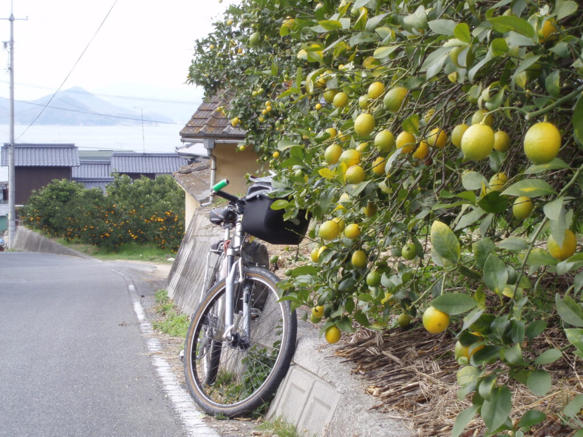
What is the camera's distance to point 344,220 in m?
2.01

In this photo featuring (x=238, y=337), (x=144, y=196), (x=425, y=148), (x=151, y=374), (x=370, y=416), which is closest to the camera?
(x=425, y=148)

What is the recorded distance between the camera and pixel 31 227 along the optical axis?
101ft

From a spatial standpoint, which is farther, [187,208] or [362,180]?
[187,208]

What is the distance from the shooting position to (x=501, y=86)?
1.38m

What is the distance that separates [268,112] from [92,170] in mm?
58842

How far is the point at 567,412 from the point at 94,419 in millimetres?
3042

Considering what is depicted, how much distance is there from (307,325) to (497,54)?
8.92 feet

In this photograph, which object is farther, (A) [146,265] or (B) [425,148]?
(A) [146,265]

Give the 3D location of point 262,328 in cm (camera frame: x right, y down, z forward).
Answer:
(-20, 77, 393)

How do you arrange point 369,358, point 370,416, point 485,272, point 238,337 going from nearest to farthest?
point 485,272, point 370,416, point 369,358, point 238,337

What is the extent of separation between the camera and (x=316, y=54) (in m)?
1.93

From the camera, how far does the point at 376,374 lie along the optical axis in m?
2.81

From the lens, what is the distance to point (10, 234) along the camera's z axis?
32812 mm

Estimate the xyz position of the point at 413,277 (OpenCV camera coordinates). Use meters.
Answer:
(0.43, 0.21, 1.99)

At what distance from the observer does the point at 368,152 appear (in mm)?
1942

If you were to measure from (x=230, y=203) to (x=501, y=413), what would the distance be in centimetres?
314

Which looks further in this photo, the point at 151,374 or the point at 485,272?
the point at 151,374

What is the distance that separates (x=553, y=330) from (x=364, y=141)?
1505 millimetres

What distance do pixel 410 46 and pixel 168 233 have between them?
23.8 metres

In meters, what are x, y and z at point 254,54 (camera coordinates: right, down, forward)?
(-0.42, -1.84, 6.27)

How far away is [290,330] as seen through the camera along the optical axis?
10.8ft

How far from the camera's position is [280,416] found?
10.2 ft
